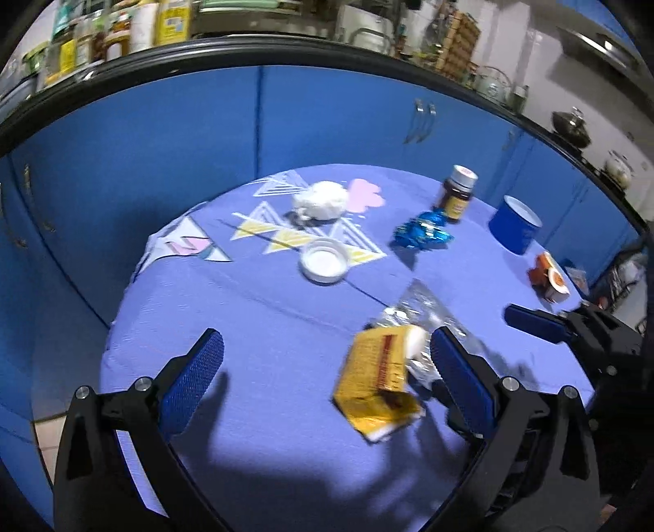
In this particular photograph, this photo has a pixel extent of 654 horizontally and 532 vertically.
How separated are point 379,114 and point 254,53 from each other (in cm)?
26.6

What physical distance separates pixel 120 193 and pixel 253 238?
220mm

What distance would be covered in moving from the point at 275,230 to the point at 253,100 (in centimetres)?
19.8

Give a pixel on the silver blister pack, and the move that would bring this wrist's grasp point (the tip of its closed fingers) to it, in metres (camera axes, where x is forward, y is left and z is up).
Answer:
(417, 303), offset (0.040, -0.066, 0.006)

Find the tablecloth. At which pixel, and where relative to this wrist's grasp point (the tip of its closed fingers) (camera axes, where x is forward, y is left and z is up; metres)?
(254, 327), offset (0.031, 0.048, -0.009)

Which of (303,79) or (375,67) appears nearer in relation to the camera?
(303,79)

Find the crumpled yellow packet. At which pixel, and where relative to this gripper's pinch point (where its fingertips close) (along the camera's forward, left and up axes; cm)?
(376, 389), offset (-1.6, -2.6, -2.9)

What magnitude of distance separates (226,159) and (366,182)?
0.659 feet

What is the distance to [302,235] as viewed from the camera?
233 millimetres

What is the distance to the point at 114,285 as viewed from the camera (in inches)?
12.32

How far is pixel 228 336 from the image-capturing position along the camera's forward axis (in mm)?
154

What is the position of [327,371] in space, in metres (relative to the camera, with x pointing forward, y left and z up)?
(0.150, -0.001, -0.068)

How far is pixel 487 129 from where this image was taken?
671mm

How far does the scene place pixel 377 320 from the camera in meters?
0.179

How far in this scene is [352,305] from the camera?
189 mm

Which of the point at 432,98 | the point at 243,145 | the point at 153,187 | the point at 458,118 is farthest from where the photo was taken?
the point at 458,118

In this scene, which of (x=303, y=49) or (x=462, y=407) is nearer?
(x=462, y=407)

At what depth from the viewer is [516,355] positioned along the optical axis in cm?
17.0

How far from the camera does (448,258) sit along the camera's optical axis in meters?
0.247

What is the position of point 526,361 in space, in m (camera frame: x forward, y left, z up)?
(0.165, -0.186, -0.091)
